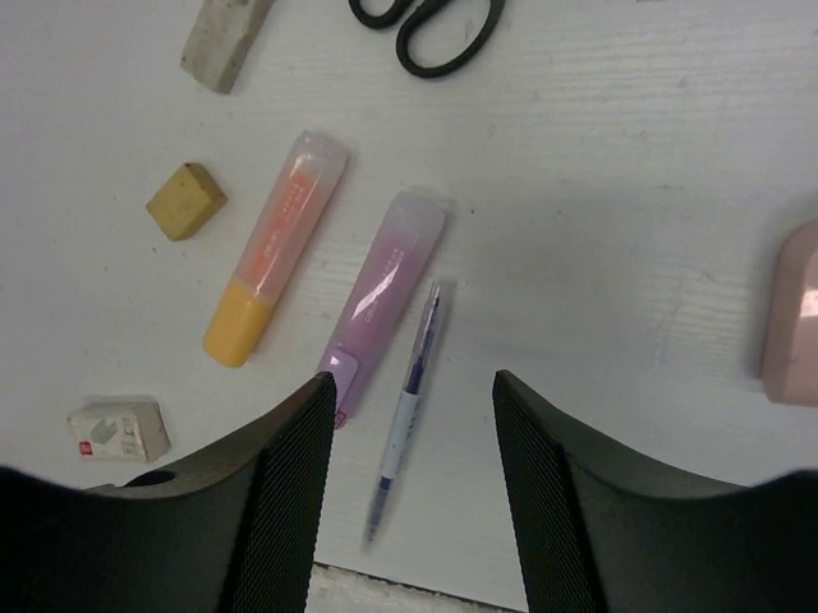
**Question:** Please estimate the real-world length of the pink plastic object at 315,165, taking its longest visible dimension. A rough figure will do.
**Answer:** 12 centimeters

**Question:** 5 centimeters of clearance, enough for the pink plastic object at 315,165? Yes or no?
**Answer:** Yes

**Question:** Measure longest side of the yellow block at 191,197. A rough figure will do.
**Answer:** 3 centimeters

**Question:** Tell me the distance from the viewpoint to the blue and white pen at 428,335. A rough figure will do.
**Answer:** 22 centimeters

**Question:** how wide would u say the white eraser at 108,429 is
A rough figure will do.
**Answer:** 3 centimeters

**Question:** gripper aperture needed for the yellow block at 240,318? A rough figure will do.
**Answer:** 2 centimeters

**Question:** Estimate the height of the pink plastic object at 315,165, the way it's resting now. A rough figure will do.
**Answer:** 2 centimeters

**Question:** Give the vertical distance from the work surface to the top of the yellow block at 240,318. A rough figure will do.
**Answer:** 2 centimeters

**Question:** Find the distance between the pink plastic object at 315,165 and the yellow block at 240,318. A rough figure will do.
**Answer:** 8 centimeters

